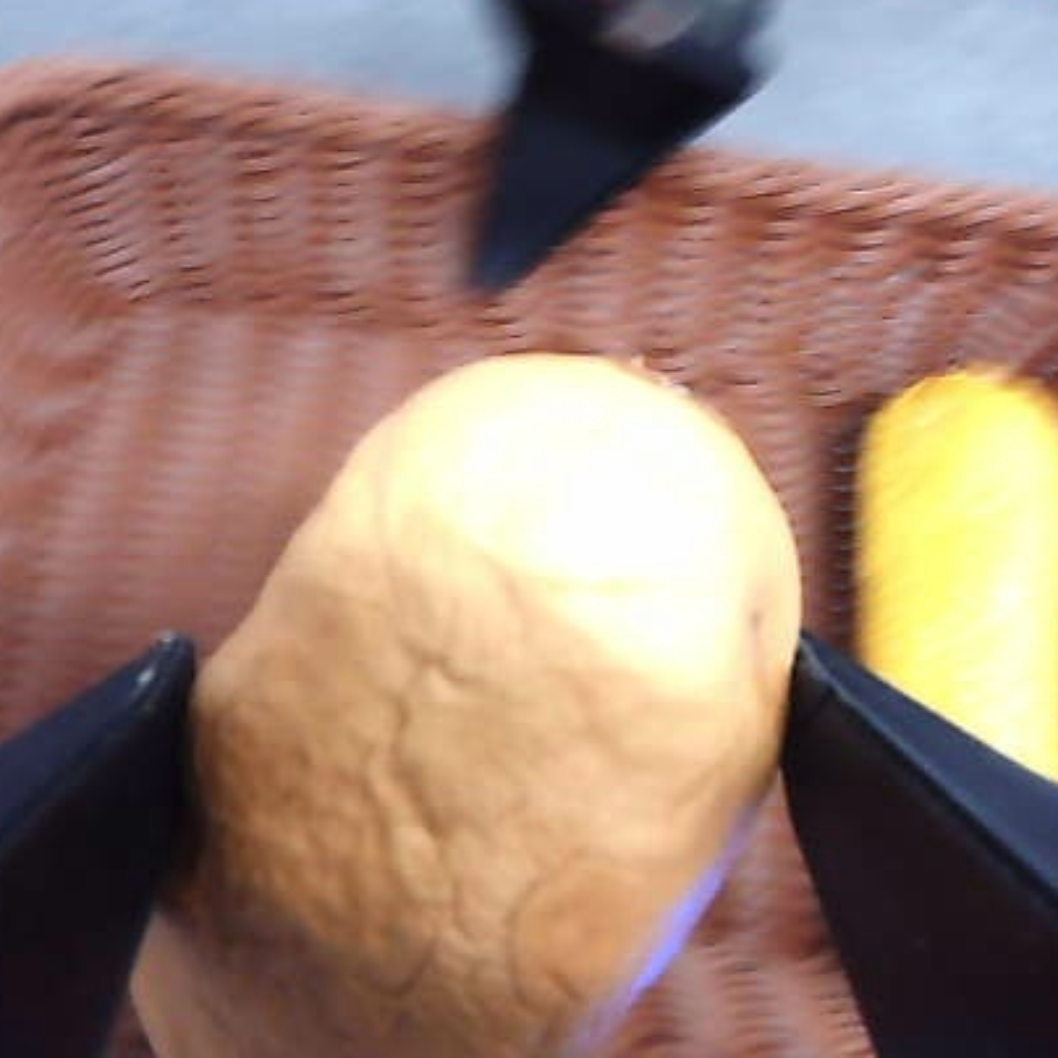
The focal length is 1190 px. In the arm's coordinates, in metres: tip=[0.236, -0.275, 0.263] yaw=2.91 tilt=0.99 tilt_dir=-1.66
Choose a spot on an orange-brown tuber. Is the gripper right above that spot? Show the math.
Orange-brown tuber: at (504, 690)
Spot straight below the gripper: (482, 672)
Error right in the image ≈ 0.007 m
Error up in the image ≈ -0.011 m
Image right, in the arm's axes = (cos(yaw), sin(yaw)) = (cos(2.91), sin(2.91)) = (-0.973, 0.230)
Image up, in the arm's axes = (-sin(yaw), cos(yaw)) = (-0.230, -0.973)
Move = error right * image right + error up * image up = 0.007 * (-0.973, 0.230) + (-0.011) * (-0.230, -0.973) = (-0.004, 0.012) m
Target = tip + move = (0.236, -0.275) + (-0.004, 0.012) = (0.232, -0.263) m
Distance to move = sqrt((-0.004)^2 + 0.012^2) = 0.013 m
Lined up (within 0.02 m)? 0.013 < 0.02, so yes
